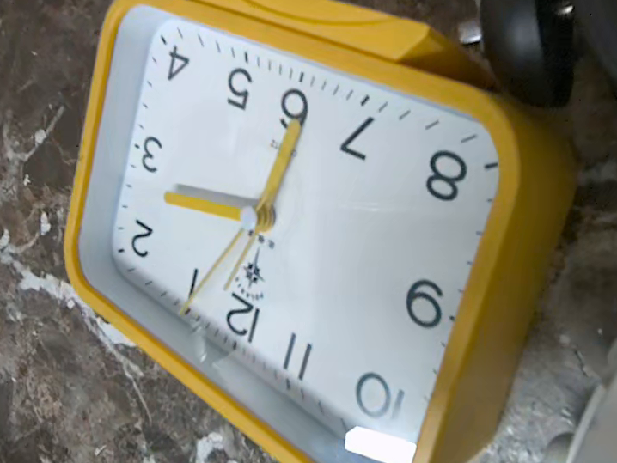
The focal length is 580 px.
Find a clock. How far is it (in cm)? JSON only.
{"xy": [320, 203], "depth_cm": 15.5}
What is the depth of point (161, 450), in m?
0.234
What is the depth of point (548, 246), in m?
0.142
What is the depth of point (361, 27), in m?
0.132
